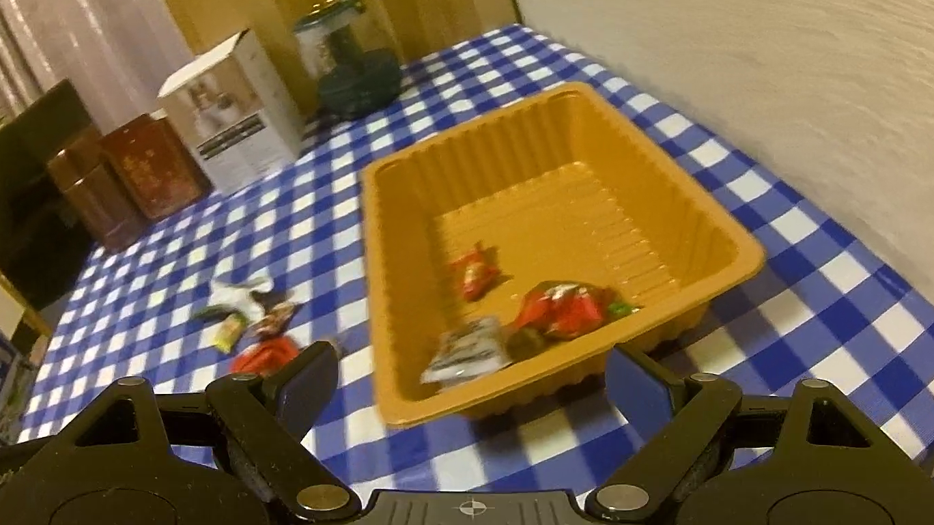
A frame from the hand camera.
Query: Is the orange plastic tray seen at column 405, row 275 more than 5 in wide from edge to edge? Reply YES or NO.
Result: YES
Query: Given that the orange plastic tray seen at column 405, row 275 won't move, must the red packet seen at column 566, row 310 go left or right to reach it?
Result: Left
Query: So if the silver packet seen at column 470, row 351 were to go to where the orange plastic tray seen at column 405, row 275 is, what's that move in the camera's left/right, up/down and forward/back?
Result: Left: 1.8 in / up: 1.3 in / forward: 3.5 in
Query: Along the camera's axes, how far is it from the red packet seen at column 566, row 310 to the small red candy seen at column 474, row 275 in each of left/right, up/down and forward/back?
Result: Left: 2.2 in / up: 0.6 in / forward: 2.6 in
